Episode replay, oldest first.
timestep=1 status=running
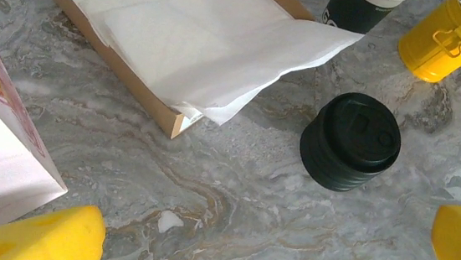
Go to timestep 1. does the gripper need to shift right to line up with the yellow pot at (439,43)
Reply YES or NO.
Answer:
YES.
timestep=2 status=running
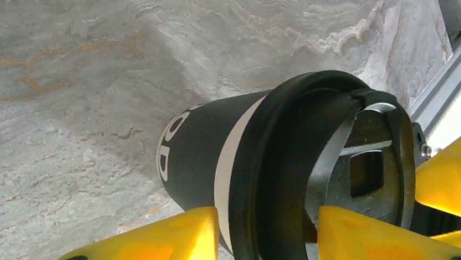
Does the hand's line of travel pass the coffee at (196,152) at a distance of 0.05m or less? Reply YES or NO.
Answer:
YES.
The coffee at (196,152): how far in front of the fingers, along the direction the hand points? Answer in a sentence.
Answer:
Along the gripper's pointing direction, the coffee at (196,152) lies ahead of the fingertips by 0.047m.
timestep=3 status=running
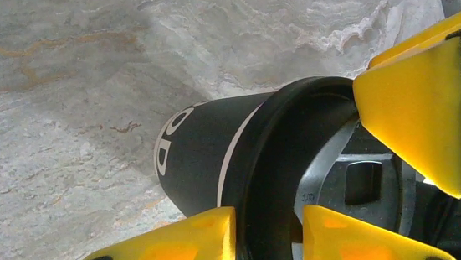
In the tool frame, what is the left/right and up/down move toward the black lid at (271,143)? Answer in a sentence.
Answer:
To face the black lid at (271,143) head-on, the hand should translate 0.001m to the right and 0.016m up.
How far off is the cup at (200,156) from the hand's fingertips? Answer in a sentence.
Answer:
The gap from the gripper tips to the cup at (200,156) is around 0.048m.
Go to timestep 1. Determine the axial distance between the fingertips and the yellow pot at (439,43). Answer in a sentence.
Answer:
Moving straight along its axis, the tool tip reaches the level of the yellow pot at (439,43) after 0.371m.
